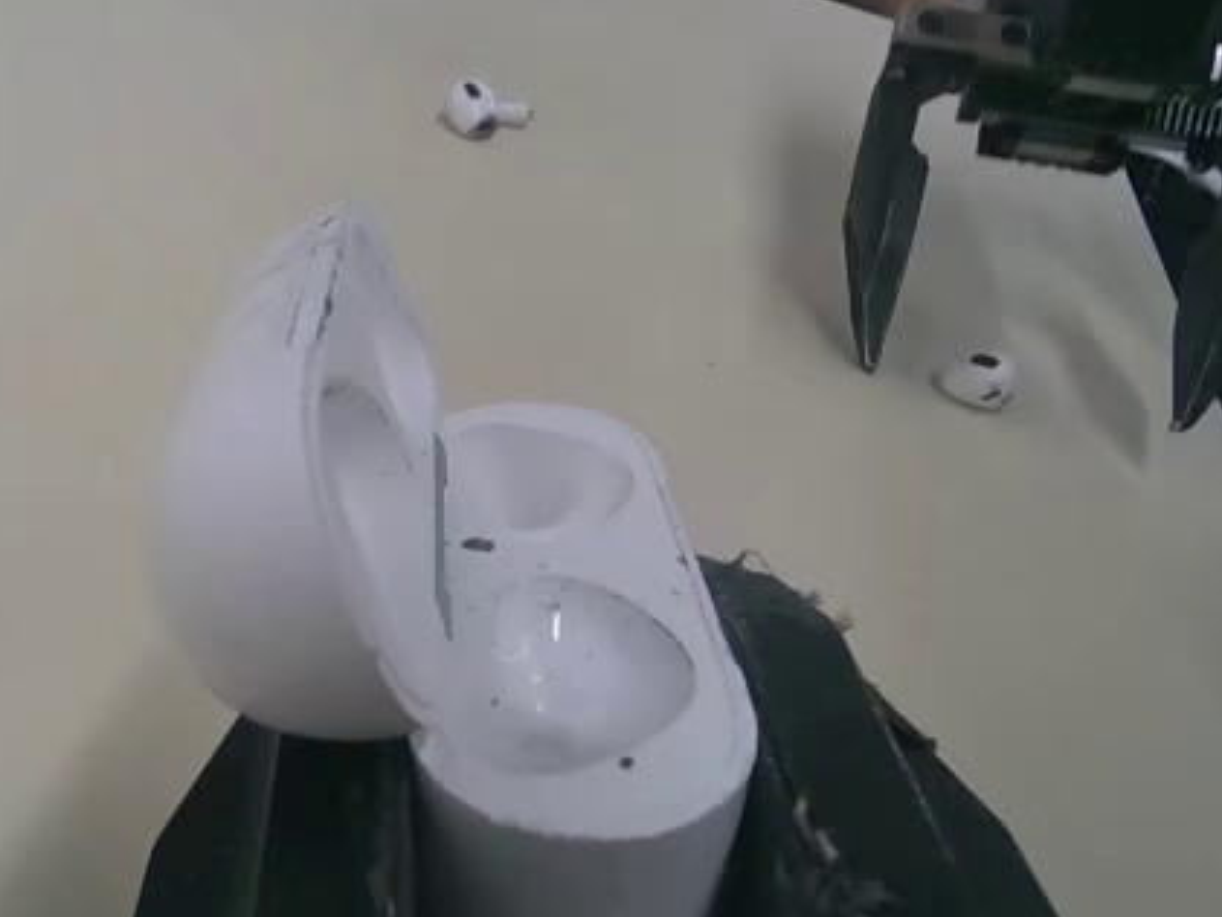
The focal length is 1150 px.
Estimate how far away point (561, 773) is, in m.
0.06
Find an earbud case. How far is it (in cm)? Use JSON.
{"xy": [474, 587], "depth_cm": 7.4}
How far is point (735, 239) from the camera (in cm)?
32.4
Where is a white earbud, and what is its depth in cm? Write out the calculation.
Position in the image: (976, 378)
Endpoints: (936, 381), (1014, 381)
Size in pixels = 1014 - 936 = 78 px
True size: about 1.9 cm
Depth = focal length * true size / size in pixels = 1150 * 1.9 / 78 = 28.0 cm
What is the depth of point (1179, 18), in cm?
24.7
